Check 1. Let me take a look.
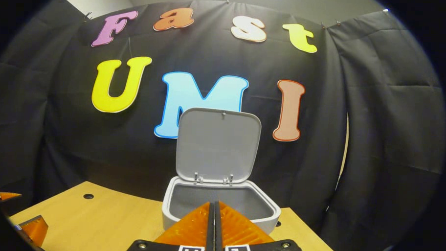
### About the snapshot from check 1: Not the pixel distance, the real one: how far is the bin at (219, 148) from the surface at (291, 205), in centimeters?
64.4

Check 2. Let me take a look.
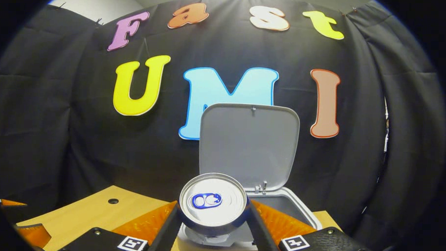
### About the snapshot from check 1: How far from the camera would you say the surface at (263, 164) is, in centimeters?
62.5

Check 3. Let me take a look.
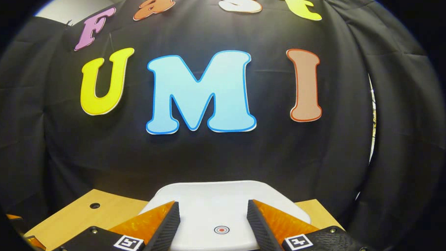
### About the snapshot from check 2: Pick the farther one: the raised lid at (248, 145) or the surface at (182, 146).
surface at (182, 146)

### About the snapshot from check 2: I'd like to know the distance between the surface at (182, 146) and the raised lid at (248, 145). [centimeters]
32.9

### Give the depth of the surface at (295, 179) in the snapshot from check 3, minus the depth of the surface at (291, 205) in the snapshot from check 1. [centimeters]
-12.6

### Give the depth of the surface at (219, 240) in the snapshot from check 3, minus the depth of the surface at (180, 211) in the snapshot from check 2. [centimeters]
-2.0

